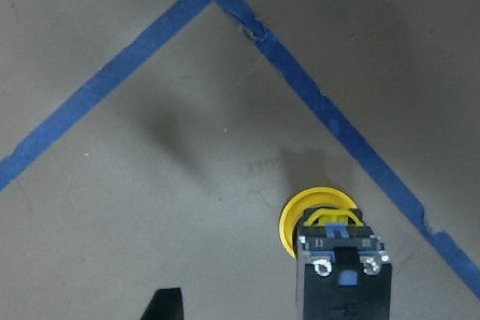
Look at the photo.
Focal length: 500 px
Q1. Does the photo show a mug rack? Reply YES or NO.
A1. NO

Q2. Locate the yellow button with one point. (Use 'absent' if it's out of view.)
A2. <340, 288>

